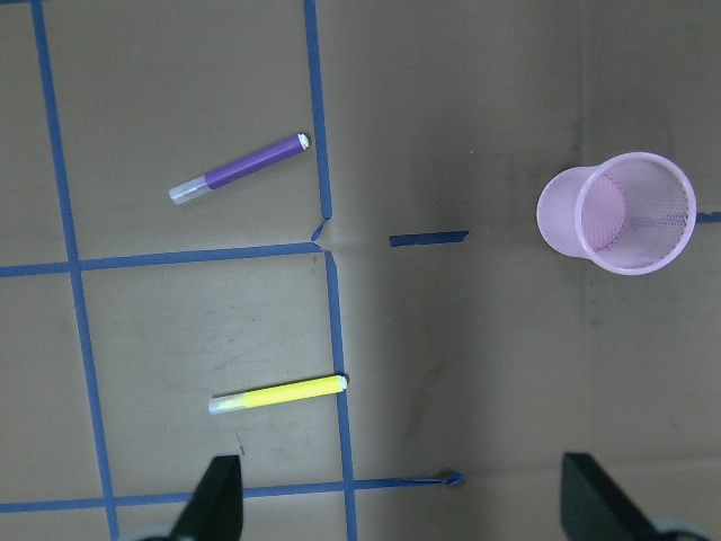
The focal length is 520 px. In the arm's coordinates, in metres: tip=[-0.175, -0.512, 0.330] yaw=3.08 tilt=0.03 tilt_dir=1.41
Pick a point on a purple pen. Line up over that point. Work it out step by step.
Purple pen: at (296, 143)
Spot straight below the gripper: (377, 286)
Error right in the picture ≈ -0.071 m
Error up in the picture ≈ 0.131 m
Picture right, in the arm's axes = (cos(yaw), sin(yaw)) = (cos(3.08), sin(3.08)) = (-0.998, 0.062)
Picture up, in the arm's axes = (-sin(yaw), cos(yaw)) = (-0.062, -0.998)
Move = error right * picture right + error up * picture up = -0.071 * (-0.998, 0.062) + 0.131 * (-0.062, -0.998) = (0.063, -0.135) m
Target = tip + move = (-0.175, -0.512) + (0.063, -0.135) = (-0.112, -0.647) m
Distance to move = sqrt(0.063^2 + (-0.135)^2) = 0.149 m
Lined up to begin with (within 0.02 m)? 0.149 >= 0.02, so no
